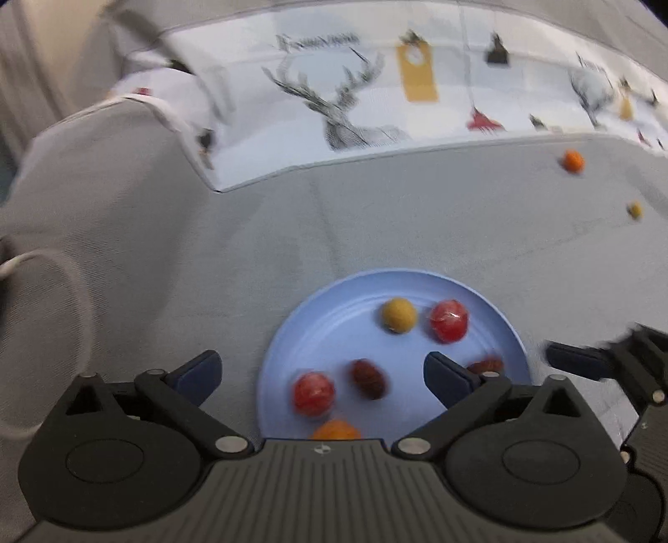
Cropping away the lower part of the picture bit by bit, which of the stray orange fruit at pixel <572, 161> or the red fruit at pixel <449, 320> is the last to remain? The stray orange fruit.
Which of the image's two halves, right or left, should you print if you want the red fruit at pixel <449, 320> in the print? Right.
If the stray orange fruit at pixel <572, 161> is to end up where the red fruit at pixel <449, 320> is now, must it go left or right in the camera view? Left.
If the camera had to face the blue plate at pixel <493, 311> squarely, which way would it rotate, right or left? Right.
Moving at the same steady speed straight from the camera, which could the gripper reach last, the stray orange fruit at pixel <572, 161> or the red fruit at pixel <449, 320>? The stray orange fruit.
